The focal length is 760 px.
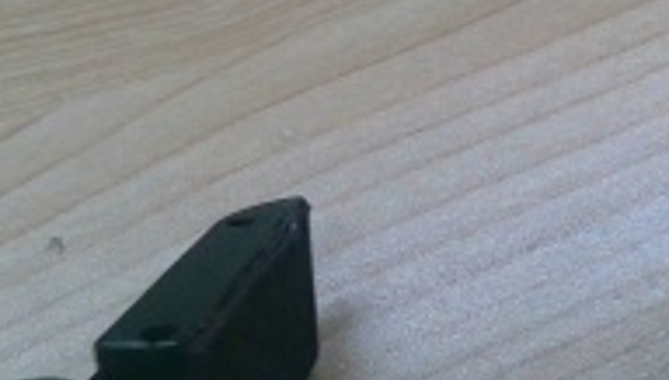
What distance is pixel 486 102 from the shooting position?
4.87 inches

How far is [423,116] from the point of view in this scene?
0.124m

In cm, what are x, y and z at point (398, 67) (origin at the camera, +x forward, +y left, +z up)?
(13.0, -1.1, 2.1)

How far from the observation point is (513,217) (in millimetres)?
112

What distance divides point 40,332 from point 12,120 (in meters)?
0.039

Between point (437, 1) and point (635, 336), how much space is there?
7.0cm

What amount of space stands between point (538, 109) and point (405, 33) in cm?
2.8

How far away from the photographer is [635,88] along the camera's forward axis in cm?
12.1

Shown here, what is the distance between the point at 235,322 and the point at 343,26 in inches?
3.09

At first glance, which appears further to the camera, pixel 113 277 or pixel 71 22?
pixel 71 22

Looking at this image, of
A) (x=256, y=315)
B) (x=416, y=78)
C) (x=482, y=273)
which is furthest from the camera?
(x=416, y=78)

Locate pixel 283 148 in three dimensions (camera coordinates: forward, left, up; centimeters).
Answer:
(12.5, 0.7, 0.7)

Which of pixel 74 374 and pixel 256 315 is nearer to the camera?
pixel 256 315

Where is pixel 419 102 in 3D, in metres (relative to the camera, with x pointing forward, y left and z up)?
(0.126, -0.015, 0.014)

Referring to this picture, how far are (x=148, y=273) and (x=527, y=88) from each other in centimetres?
6.6

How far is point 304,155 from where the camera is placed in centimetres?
12.4

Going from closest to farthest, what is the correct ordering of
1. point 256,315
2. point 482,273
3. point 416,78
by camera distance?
point 256,315, point 482,273, point 416,78

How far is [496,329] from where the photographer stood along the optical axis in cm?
10.4

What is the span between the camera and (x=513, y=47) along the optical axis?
129 mm

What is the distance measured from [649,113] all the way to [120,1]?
0.096m

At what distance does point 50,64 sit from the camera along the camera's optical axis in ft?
0.463

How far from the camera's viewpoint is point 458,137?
0.121 meters

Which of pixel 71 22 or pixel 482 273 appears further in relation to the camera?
pixel 71 22
